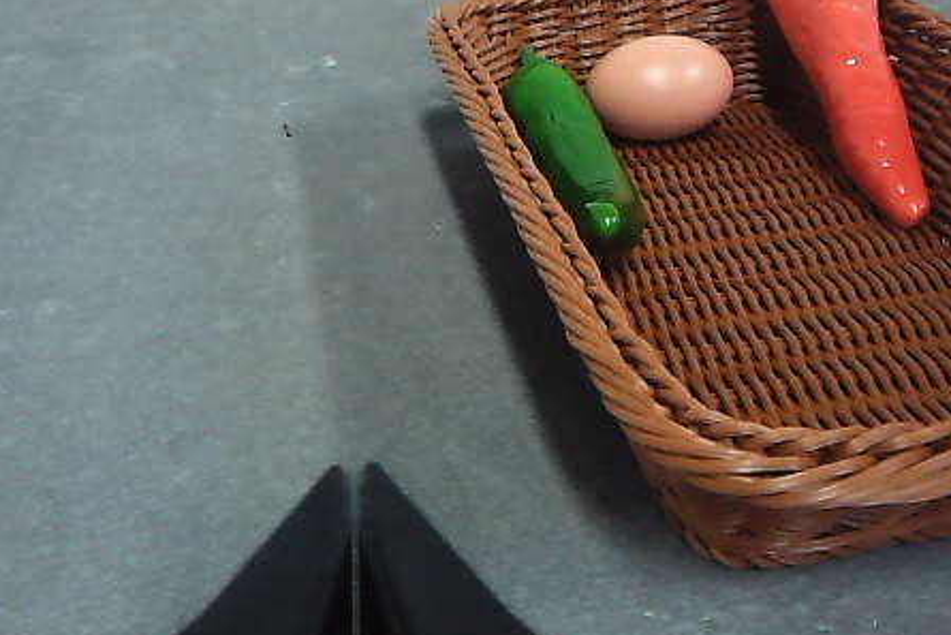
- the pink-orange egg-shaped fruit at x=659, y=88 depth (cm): 39.5
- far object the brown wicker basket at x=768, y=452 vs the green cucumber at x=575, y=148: green cucumber
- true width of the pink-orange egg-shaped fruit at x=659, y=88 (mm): 60
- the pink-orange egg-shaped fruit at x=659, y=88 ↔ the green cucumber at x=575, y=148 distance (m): 0.062
